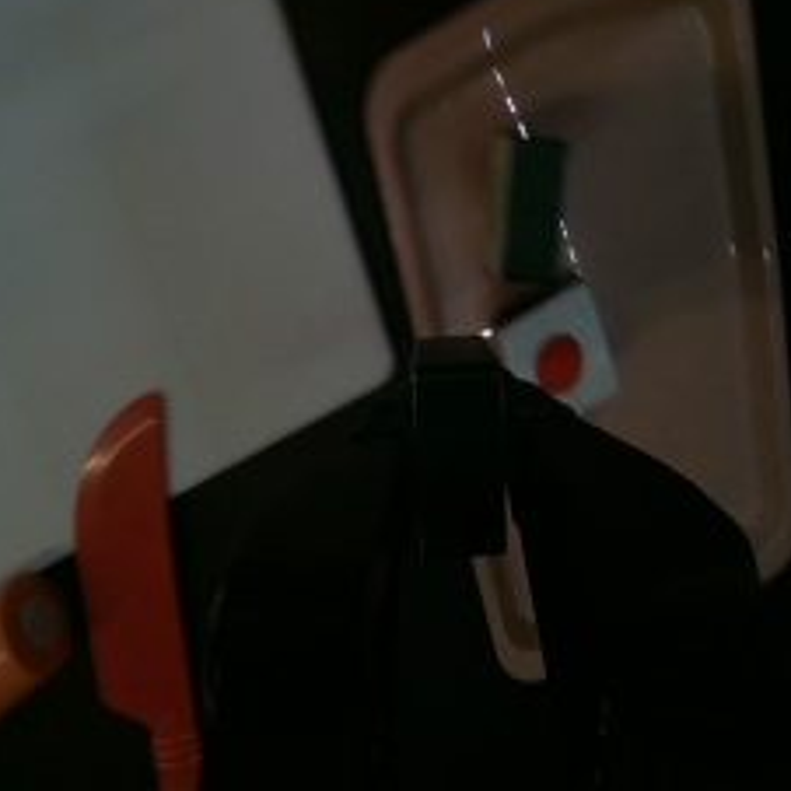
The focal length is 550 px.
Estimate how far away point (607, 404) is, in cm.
23.7
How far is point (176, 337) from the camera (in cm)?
21.5
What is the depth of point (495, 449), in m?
0.101
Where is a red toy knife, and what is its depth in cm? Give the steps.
Position in the image: (124, 533)
Endpoints: (85, 600), (176, 590)
Size in pixels = √((176 - 85)² + (600 - 590)²) = 92 px
True size ≈ 3.8 cm
Distance from the camera = focal length · true size / size in pixels = 550 · 3.8 / 92 = 22.7 cm
